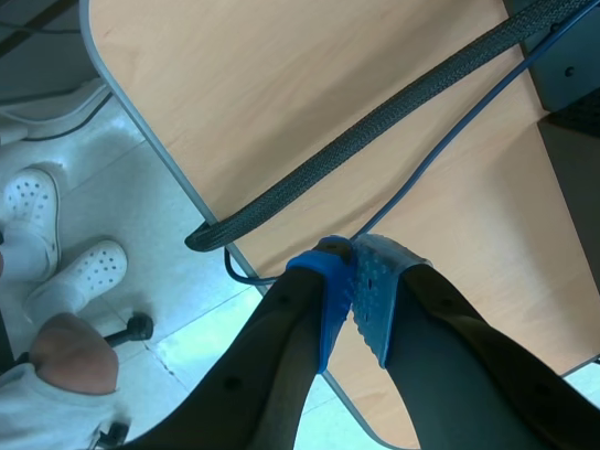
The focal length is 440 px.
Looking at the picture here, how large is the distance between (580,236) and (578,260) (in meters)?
0.02

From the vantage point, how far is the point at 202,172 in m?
0.30

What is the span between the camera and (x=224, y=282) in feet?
3.69

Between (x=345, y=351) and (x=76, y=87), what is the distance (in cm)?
82.7

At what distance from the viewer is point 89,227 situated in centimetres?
106.0

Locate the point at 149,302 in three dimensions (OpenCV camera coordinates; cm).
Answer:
(-39.3, 20.4, 113.9)

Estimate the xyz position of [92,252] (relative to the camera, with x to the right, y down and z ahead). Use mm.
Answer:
(-499, 66, 1051)

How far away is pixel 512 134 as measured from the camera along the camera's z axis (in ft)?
0.99

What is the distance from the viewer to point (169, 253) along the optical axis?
1.09 m

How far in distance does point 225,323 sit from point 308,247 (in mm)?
902

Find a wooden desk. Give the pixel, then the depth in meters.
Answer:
[287, 96], 0.289 meters

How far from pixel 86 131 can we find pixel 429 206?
0.89m

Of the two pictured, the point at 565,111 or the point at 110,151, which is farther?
the point at 110,151

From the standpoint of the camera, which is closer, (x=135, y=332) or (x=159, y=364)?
(x=135, y=332)

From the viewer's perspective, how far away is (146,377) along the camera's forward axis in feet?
4.03

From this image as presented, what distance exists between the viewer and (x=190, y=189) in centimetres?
31.0

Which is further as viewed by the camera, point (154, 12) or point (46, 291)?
point (46, 291)

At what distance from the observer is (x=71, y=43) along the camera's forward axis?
59.7cm
